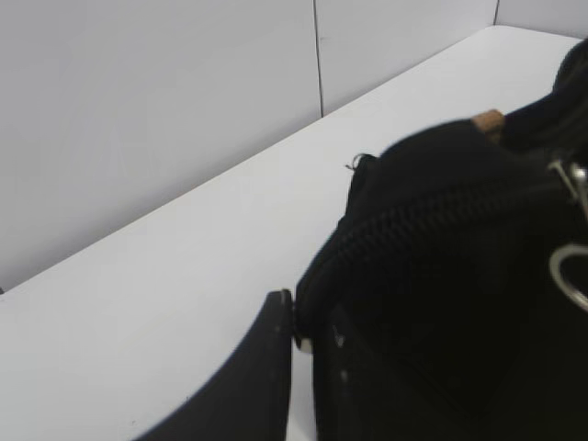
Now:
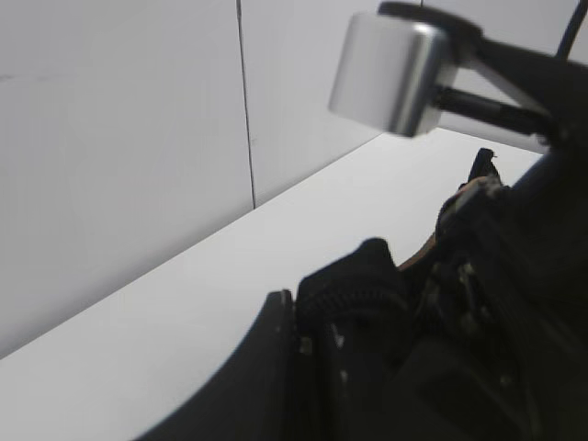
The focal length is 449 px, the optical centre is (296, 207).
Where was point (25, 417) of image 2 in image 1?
[103, 311]
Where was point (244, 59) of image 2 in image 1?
out of view
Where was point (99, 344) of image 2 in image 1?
[173, 249]
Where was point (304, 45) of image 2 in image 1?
out of view
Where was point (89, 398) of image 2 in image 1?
[164, 296]
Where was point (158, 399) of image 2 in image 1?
[231, 300]
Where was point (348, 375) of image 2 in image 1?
on the gripper
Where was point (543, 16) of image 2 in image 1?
out of view
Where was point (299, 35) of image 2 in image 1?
out of view
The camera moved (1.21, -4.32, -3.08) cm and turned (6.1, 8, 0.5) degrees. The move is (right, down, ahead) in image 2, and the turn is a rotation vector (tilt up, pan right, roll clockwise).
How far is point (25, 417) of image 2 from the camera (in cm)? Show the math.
Same point in image 1: (103, 311)
Lens distortion: small
Corrected for the turn = (103, 311) rotated by (-6.1, -8, -0.5) degrees = (17, 375)
Disparity in y = 375 - 417 = -42 px
Pixels from centre = 375 - 207 = 168 px
Depth = (focal length · move down - pixels from centre · move ahead) / disparity = (449 · (-4.32) - 168 · (-3.08)) / (-42) = (-1939.68 - (-517.44)) / (-42) = -1422.24 / (-42) = 33.9 cm
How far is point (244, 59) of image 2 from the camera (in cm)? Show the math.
Same point in image 1: out of view, so can't triangulate
Estimated depth ≈ 52.1 cm
